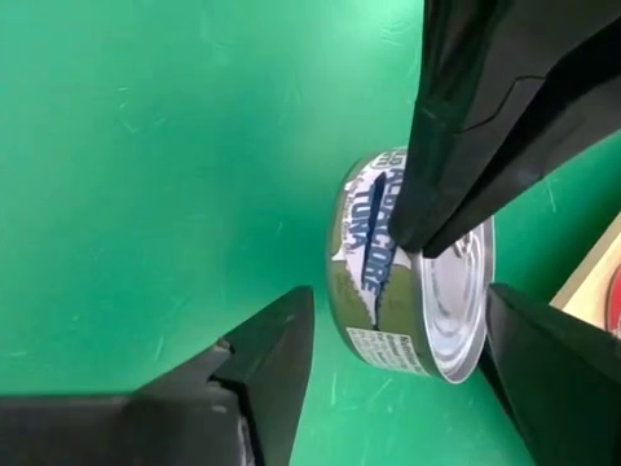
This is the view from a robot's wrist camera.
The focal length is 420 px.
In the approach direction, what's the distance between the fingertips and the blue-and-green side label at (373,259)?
Only counting the approach direction, the blue-and-green side label at (373,259) is forward of the fingertip plane by 1.2 centimetres.
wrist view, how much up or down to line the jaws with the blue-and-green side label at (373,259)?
In the wrist camera image, the vertical offset of the blue-and-green side label at (373,259) from the gripper's pointing line is 0.8 centimetres up.
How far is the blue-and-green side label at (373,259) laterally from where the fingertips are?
Measured left/right from the fingertips, the blue-and-green side label at (373,259) sits 0.7 centimetres to the left.
